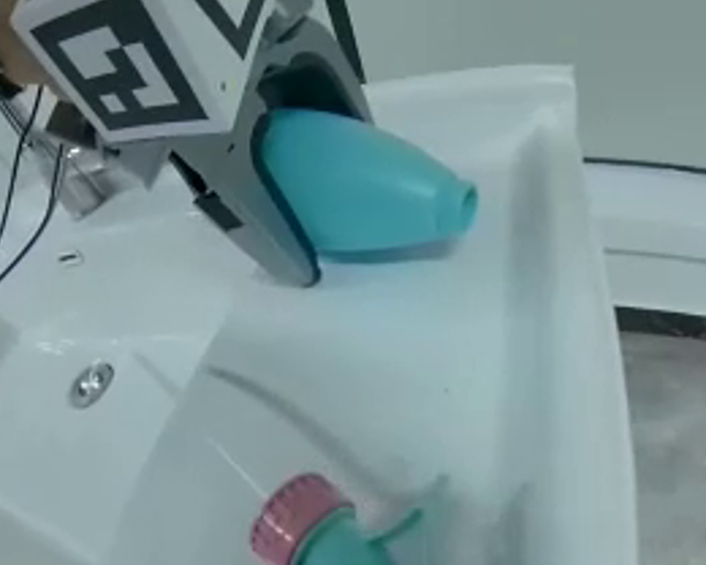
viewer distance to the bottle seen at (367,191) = 206 mm
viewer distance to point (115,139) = 153 mm
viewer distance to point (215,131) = 142 mm
